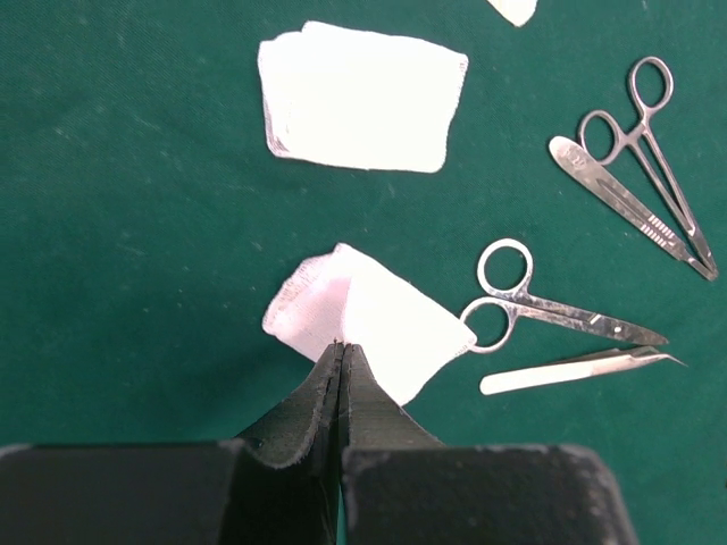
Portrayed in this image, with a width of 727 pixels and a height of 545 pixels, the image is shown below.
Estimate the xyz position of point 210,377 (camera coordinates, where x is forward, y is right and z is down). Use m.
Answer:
(0.167, -0.061, 0.038)

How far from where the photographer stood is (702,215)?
0.762 feet

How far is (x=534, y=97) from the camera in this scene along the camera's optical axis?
0.19 metres

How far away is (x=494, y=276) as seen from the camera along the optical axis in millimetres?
199

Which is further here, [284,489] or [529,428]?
[529,428]

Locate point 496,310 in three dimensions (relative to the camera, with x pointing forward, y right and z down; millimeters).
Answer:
(204, 58, 16)

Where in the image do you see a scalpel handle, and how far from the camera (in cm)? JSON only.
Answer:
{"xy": [618, 199], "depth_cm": 21.1}

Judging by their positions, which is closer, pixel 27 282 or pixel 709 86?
pixel 27 282

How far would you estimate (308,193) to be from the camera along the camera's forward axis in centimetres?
16.6

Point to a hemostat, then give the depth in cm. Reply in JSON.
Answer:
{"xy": [667, 174], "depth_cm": 21.7}

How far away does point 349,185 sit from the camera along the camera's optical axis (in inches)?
6.71

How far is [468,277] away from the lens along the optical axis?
0.20m

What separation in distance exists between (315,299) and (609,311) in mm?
154

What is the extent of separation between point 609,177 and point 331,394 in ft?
0.58

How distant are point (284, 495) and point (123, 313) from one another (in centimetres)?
13.2

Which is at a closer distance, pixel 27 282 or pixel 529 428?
pixel 27 282

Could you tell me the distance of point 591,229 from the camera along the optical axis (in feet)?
0.69

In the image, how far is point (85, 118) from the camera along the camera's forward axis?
13.9cm

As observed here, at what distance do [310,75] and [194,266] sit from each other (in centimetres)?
7.9
